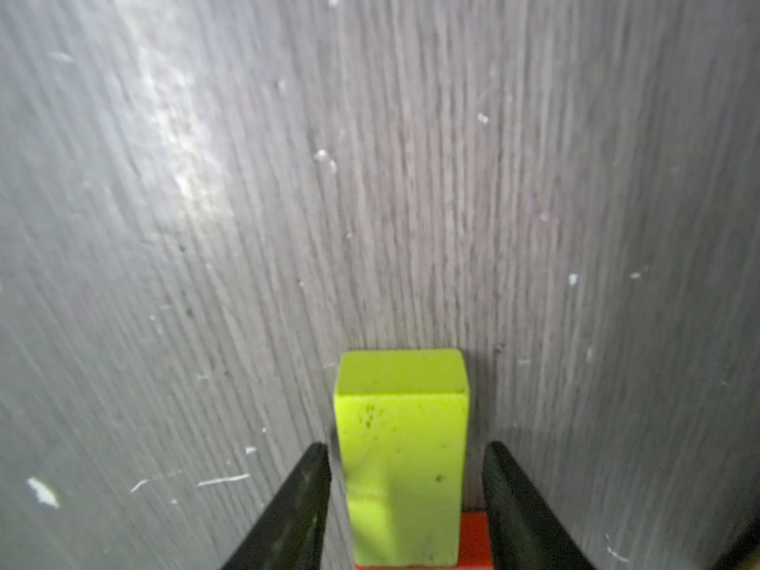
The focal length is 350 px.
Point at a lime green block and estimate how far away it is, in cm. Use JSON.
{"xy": [401, 394], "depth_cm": 7.4}
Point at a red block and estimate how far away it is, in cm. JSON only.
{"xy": [474, 532], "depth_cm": 10.4}
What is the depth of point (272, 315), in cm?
8.2
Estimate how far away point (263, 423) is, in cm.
9.6
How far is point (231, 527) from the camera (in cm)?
11.3
